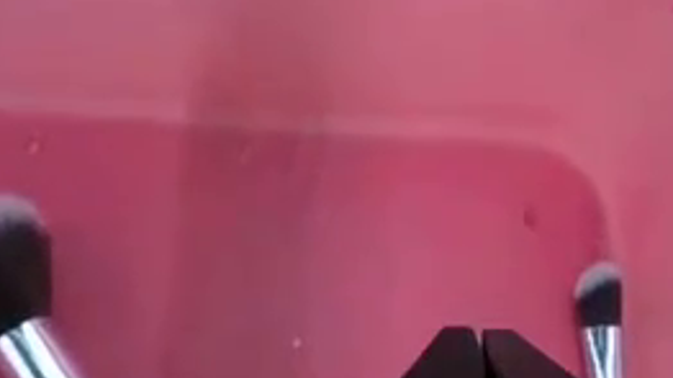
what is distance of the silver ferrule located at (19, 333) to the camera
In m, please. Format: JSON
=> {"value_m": 0.147}
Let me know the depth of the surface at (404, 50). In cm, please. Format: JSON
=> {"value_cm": 15.9}
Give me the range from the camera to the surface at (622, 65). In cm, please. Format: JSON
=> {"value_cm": 15.7}
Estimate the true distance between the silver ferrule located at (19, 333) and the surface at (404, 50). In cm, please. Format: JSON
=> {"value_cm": 8.5}
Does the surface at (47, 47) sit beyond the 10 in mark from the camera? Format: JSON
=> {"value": false}
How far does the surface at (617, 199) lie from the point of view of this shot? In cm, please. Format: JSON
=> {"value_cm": 17.8}
